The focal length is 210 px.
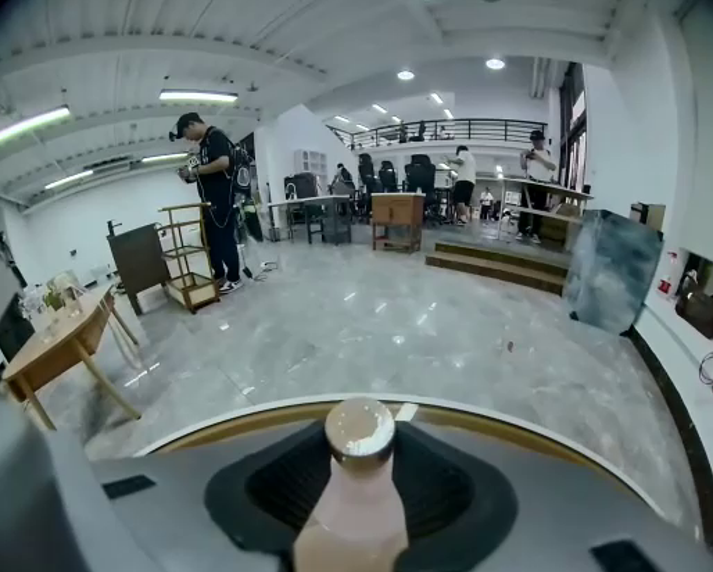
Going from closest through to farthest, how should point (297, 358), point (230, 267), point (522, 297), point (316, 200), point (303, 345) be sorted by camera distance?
point (297, 358), point (303, 345), point (522, 297), point (230, 267), point (316, 200)

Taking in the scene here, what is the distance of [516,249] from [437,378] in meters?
2.193

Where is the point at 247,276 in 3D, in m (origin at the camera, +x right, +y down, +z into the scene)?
(-1.123, -0.113, 2.056)

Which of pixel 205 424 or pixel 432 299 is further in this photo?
pixel 432 299

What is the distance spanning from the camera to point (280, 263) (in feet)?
8.290

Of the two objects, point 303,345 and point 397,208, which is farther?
point 397,208

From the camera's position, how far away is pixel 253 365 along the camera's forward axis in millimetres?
874

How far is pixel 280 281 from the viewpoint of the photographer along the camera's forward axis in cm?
191.3

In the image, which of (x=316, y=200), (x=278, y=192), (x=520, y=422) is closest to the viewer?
(x=520, y=422)

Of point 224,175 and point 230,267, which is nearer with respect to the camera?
point 224,175

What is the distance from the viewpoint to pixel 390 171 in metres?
3.629

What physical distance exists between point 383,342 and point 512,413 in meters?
0.642

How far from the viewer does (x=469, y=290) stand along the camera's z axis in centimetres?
156.4

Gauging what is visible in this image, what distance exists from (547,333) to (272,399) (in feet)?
4.935

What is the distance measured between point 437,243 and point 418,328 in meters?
1.612

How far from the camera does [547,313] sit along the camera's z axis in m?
1.187

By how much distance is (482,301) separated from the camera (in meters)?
1.365

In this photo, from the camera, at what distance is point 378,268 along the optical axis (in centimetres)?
212.1

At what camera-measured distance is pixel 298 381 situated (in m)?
0.784

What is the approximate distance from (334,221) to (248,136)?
3.621m

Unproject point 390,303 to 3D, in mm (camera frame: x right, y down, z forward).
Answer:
(230, 116, 1401)

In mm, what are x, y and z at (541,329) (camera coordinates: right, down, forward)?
(1139, 235, 1006)

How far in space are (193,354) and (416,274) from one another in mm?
1838
